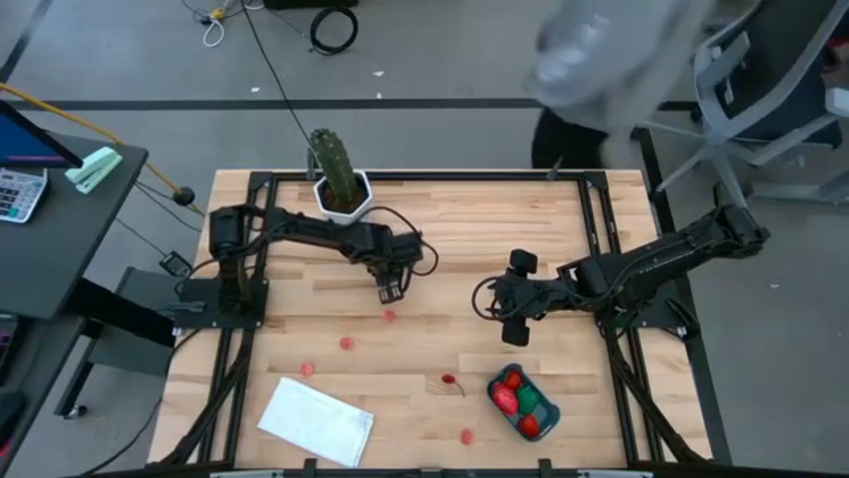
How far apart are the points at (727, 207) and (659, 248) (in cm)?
14.9
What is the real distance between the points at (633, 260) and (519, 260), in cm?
21.5
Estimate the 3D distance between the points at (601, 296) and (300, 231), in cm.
52.0
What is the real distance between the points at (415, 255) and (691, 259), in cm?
52.3
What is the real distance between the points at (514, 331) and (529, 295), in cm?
12.1
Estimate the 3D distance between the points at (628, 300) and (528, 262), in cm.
24.3
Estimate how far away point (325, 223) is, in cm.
77.9
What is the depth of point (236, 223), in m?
0.71
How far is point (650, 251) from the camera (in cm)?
69.0
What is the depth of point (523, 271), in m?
0.85
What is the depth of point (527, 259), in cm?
85.5
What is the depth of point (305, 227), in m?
0.74
